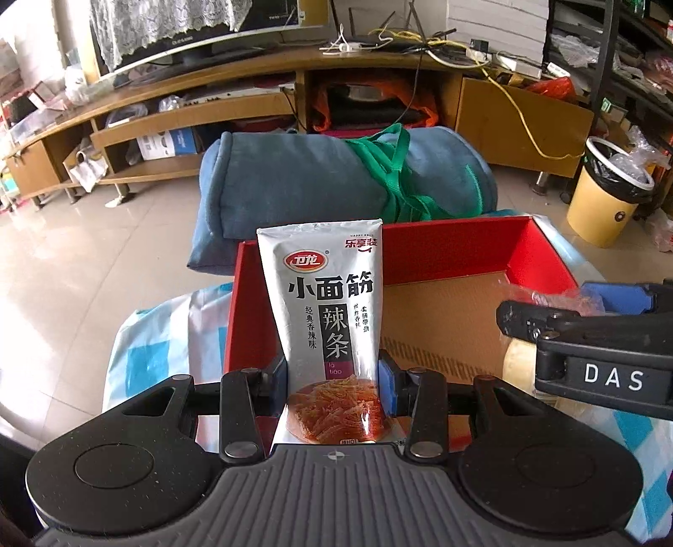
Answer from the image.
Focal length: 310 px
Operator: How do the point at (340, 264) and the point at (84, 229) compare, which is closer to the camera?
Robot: The point at (340, 264)
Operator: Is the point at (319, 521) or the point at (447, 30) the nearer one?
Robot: The point at (319, 521)
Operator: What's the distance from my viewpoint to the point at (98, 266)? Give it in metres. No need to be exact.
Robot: Roughly 0.74 metres
